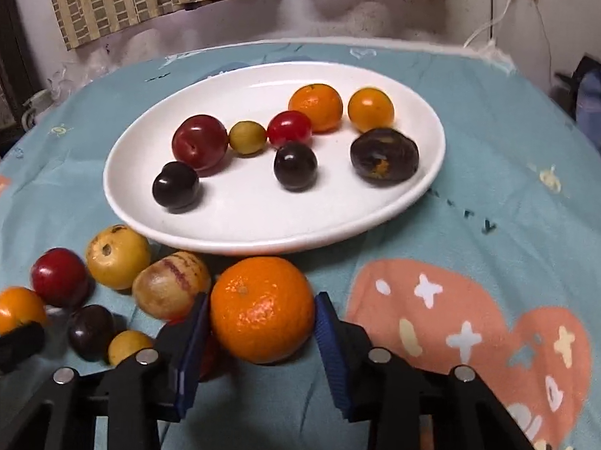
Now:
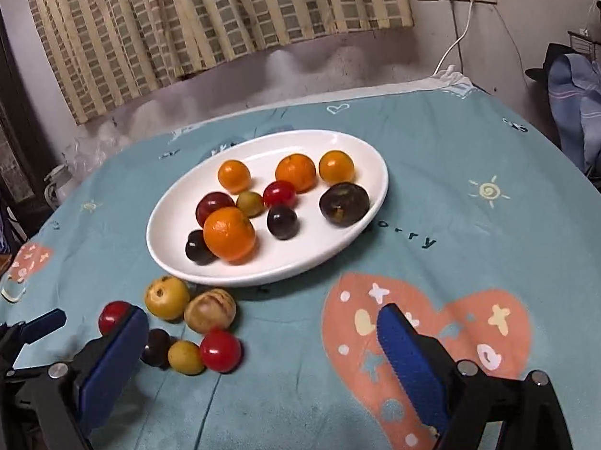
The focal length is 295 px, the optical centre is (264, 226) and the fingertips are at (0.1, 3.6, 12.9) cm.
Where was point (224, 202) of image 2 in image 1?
[213, 129]
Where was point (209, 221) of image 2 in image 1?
[189, 153]
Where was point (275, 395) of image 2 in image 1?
[267, 436]
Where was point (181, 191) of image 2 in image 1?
[159, 116]
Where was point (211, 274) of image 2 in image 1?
[181, 232]
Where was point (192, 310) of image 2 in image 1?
[139, 282]
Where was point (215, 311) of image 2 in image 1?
[170, 286]
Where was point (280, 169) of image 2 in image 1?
[297, 99]
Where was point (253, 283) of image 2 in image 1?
[242, 253]
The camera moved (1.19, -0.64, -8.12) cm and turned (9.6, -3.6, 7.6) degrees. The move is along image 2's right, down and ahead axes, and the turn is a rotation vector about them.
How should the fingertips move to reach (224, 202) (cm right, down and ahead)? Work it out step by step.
Match in image 1: (213, 129)
Lens distortion: too large to triangulate
Estimated depth ≈ 28.5 cm
Right of the camera = (x − centre x) × depth ÷ focal length = (224 − 264) × 28.5 ÷ 295 = -3.9 cm
Down from the camera = (y − centre y) × depth ÷ focal length = (202 − 226) × 28.5 ÷ 295 = -2.3 cm
From the fingertips = (right, down, depth) − fingertips = (-3.9, -2.3, 28.5) − (0.1, 3.6, 12.9) = (-4.0, -5.9, 15.6) cm
Between the fingers? no
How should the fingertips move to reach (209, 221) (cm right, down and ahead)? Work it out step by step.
Match in image 1: (189, 153)
Lens distortion: too large to triangulate
Estimated depth ≈ 24.9 cm
Right of the camera = (x − centre x) × depth ÷ focal length = (209 − 264) × 24.9 ÷ 295 = -4.6 cm
Down from the camera = (y − centre y) × depth ÷ focal length = (221 − 226) × 24.9 ÷ 295 = -0.4 cm
From the fingertips = (right, down, depth) − fingertips = (-4.6, -0.4, 24.9) − (0.1, 3.6, 12.9) = (-4.7, -4.0, 12.0) cm
Between the fingers? no
